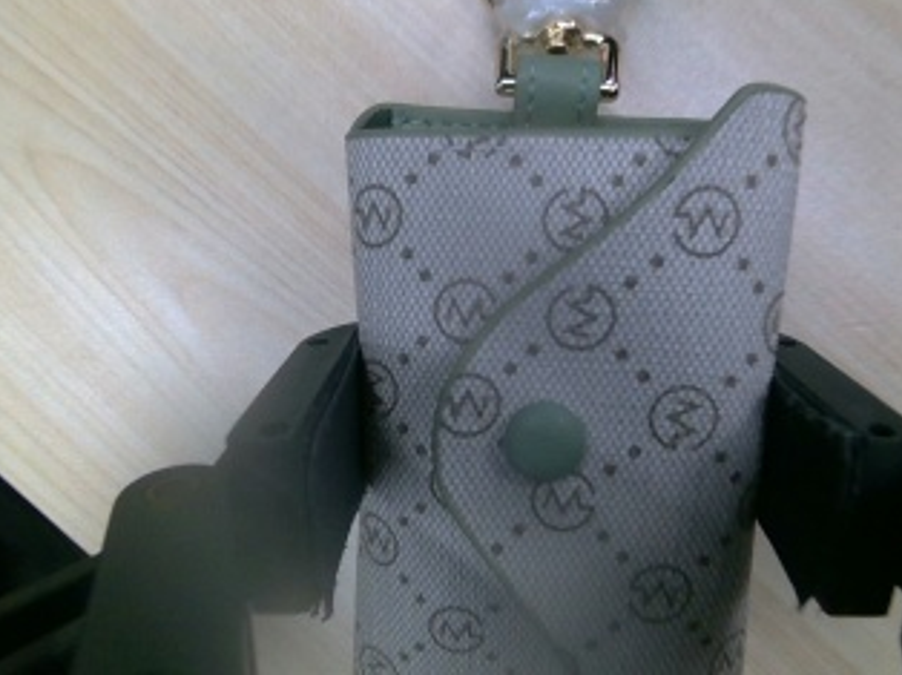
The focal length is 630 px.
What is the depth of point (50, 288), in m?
0.143
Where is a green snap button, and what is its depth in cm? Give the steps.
Pixel: (544, 443)
Opposite edges: (501, 442), (584, 442)
Span in the image = 584 - 501 = 83 px
Actual span ≈ 1.0 cm
Depth = focal length × actual span / span in the image = 630 × 1.0 / 83 = 7.6 cm
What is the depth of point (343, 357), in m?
0.086
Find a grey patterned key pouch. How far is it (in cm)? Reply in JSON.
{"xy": [570, 274], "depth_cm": 7.4}
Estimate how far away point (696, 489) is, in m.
0.079
